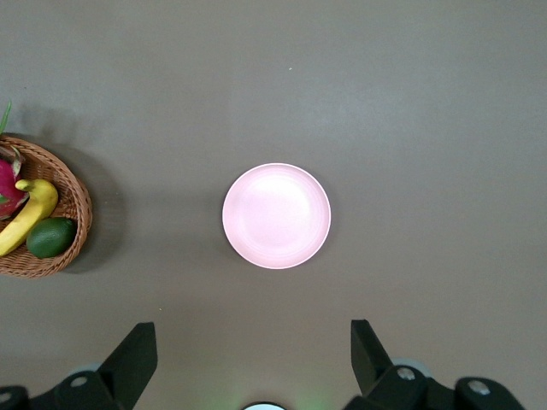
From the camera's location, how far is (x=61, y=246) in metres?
0.587

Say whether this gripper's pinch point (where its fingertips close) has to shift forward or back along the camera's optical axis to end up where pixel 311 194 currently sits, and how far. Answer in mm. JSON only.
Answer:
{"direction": "forward", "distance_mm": 441}

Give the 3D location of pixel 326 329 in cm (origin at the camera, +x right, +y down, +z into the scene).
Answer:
(10.3, 24.8, 66.4)

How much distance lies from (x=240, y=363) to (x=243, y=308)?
124 mm

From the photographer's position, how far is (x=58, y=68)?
59.1 cm

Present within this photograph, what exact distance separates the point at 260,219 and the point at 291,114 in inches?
7.86

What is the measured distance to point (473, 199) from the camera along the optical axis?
60.9 centimetres

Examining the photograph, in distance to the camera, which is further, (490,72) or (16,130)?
(16,130)

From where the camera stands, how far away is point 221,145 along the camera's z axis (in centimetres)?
60.7

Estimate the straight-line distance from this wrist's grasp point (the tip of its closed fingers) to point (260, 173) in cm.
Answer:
45.3

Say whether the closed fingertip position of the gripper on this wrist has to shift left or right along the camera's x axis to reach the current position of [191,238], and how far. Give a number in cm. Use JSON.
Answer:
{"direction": "left", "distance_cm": 15.1}

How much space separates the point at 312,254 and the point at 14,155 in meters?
0.547

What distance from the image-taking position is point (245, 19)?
1.861 ft

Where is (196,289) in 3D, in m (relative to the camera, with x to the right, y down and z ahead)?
(-0.158, 0.167, 0.659)

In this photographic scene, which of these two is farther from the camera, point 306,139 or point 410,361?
point 410,361

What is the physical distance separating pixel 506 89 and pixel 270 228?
485 millimetres

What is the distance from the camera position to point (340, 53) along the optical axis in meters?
0.572

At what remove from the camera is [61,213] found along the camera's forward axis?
2.033 ft

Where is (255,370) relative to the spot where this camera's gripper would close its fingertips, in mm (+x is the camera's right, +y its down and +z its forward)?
(-32, 282, 522)

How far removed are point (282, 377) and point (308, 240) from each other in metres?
0.304

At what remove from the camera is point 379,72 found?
576 millimetres

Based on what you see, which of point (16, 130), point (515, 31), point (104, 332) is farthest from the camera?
point (104, 332)

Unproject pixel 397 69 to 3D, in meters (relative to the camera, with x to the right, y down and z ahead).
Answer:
(0.212, -0.239, 0.574)

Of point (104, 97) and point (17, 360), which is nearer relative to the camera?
point (104, 97)

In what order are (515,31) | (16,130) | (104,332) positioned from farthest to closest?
(104,332), (16,130), (515,31)

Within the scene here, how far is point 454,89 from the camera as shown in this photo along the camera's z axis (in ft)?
1.891

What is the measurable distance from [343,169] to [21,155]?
0.567 metres
